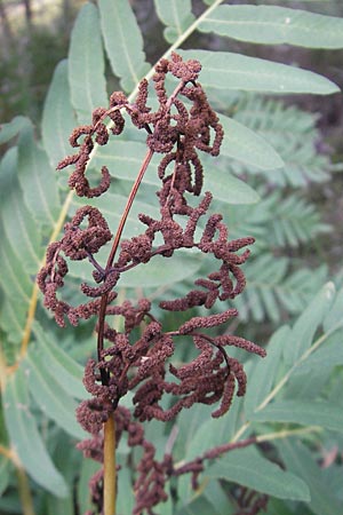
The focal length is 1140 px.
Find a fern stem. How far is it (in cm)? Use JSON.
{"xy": [34, 287], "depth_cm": 37.1}
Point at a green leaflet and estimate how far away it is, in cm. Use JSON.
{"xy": [213, 172], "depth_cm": 32.6}
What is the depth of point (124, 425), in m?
0.305
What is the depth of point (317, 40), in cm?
32.0
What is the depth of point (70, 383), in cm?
35.0
